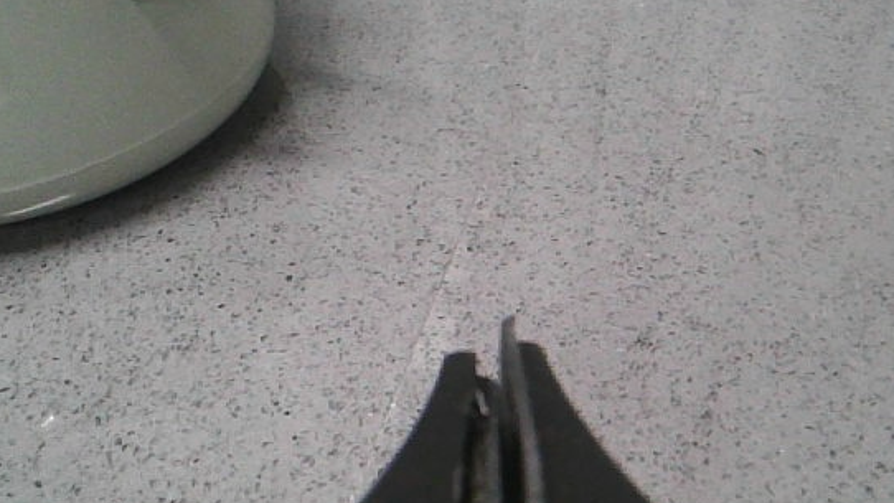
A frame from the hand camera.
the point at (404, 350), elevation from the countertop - 0.0 centimeters
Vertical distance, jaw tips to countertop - 14.9 centimeters
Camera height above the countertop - 25.0 centimeters
